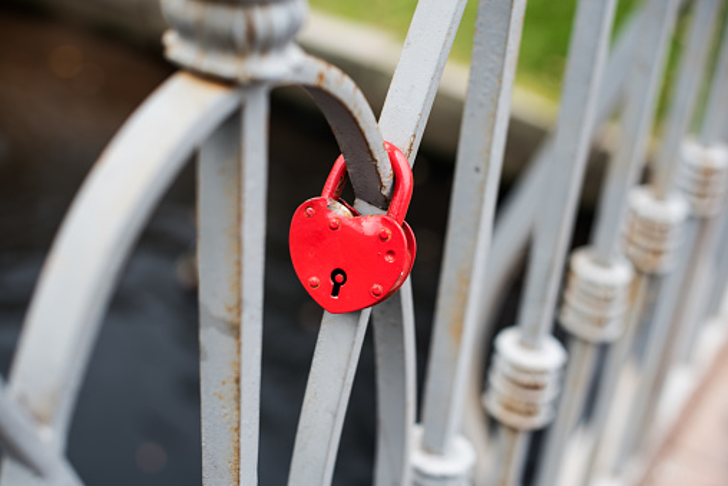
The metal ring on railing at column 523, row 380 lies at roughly 0.789 meters from the camera.
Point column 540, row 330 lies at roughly 0.779 meters from the camera.
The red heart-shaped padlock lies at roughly 0.553 meters from the camera.
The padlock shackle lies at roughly 0.561 meters from the camera.
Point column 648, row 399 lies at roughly 1.064 meters from the camera.
